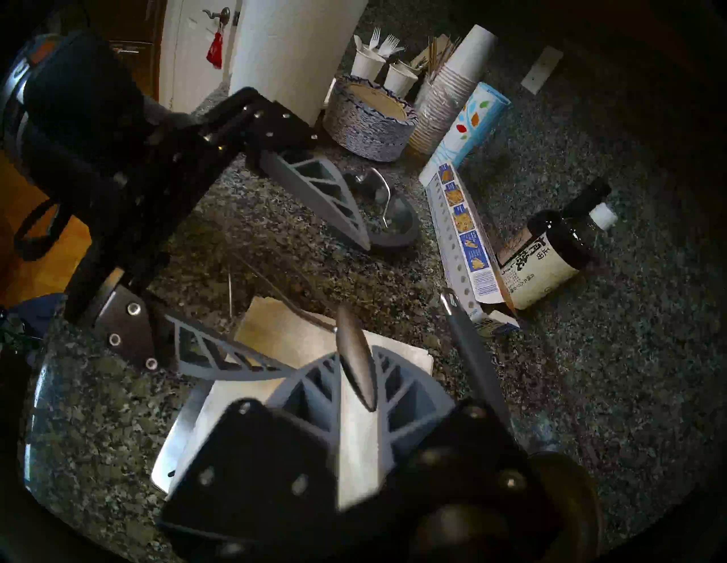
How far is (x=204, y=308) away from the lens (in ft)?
0.816

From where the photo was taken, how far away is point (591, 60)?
36.9 cm

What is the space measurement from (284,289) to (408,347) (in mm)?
143

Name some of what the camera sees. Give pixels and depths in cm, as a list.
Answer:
- long handle [468, 346]: 26.3 cm
- flat silvery tray [176, 439]: 17.0 cm

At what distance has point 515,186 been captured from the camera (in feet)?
1.772

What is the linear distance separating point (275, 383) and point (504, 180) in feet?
1.993

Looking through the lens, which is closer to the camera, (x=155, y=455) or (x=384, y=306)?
(x=155, y=455)

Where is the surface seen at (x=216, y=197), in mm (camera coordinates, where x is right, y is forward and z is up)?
(-178, 331, 103)

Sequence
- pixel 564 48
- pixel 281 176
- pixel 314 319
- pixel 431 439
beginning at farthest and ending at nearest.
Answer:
pixel 564 48 > pixel 314 319 > pixel 281 176 > pixel 431 439

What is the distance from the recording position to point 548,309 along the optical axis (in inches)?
16.74

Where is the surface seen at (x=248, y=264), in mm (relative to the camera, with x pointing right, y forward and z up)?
(-119, 295, 17)

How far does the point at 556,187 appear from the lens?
1.463ft

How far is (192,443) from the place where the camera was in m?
0.156

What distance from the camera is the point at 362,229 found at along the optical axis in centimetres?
15.9

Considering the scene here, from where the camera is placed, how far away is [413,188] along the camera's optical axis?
0.537 meters

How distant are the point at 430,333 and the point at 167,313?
0.288 m

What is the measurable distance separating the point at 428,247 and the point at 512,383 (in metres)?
0.231

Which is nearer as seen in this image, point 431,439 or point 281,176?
point 431,439
